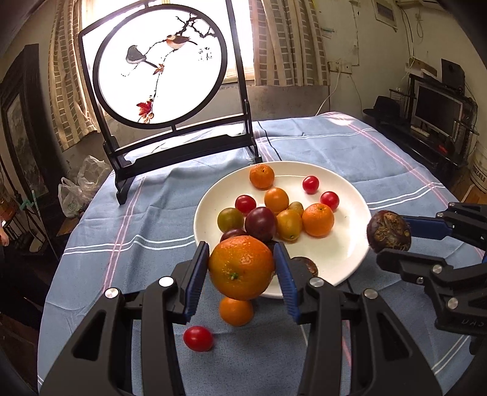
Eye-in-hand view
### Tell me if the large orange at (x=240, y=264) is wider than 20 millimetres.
Yes.

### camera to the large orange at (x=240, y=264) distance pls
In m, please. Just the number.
0.103

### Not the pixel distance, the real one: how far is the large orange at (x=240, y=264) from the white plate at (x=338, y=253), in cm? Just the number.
17.1

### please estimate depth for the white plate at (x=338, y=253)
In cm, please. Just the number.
21.3

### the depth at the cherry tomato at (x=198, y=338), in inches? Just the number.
5.6

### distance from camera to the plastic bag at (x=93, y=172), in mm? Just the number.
854

